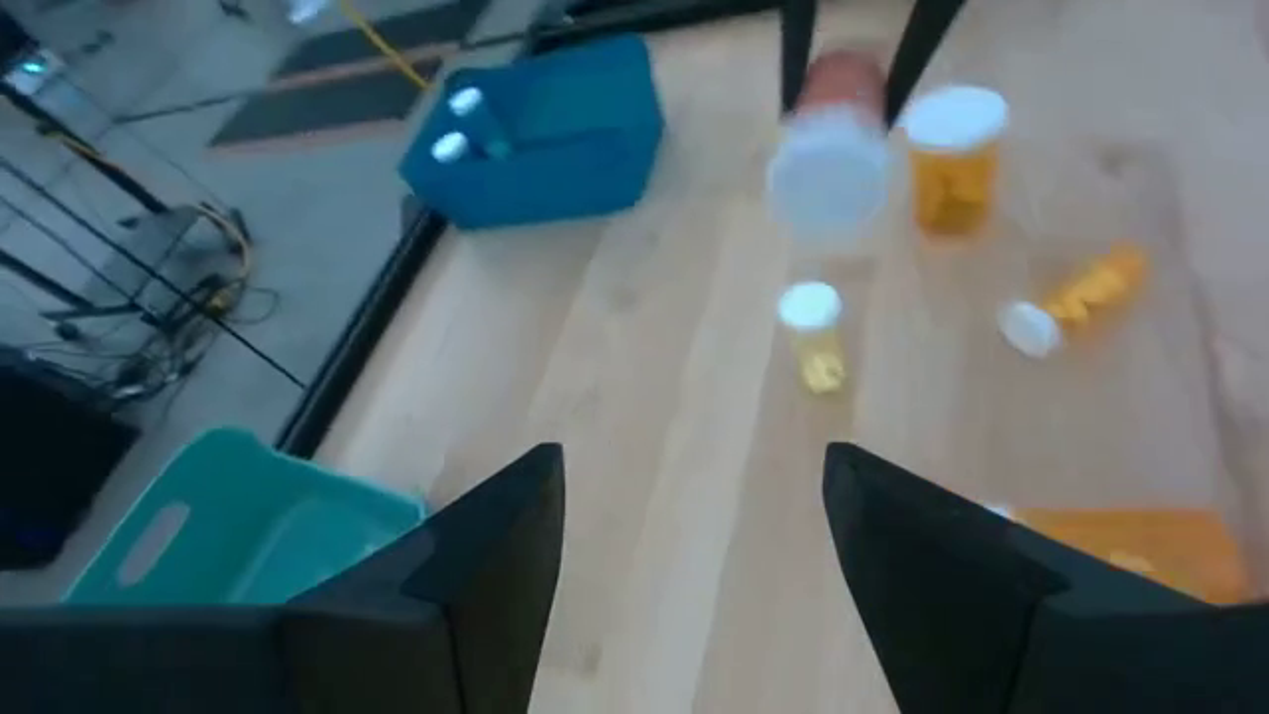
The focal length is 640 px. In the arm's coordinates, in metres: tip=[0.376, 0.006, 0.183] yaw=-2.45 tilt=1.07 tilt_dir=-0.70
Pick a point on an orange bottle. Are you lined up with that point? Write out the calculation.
Orange bottle: at (1141, 546)
Going straight down, the gripper lands at: (824, 707)
Offset right in the image ≈ 0.127 m
Offset up in the image ≈ 0.043 m
Image right, in the arm's axes = (cos(yaw), sin(yaw)) = (cos(-2.45), sin(-2.45)) = (-0.770, -0.638)
Image up, in the arm's axes = (-sin(yaw), cos(yaw)) = (0.638, -0.770)
Move = offset right × image right + offset up × image up = 0.127 × (-0.770, -0.638) + 0.043 × (0.638, -0.770) = (-0.070, -0.114) m
Target = tip + move = (0.376, 0.006) + (-0.070, -0.114) = (0.306, -0.108) m
Distance to move = √((-0.070)² + (-0.114)²) = 0.134 m
Lined up (within 0.02 m)? 0.134 ≥ 0.02, so no
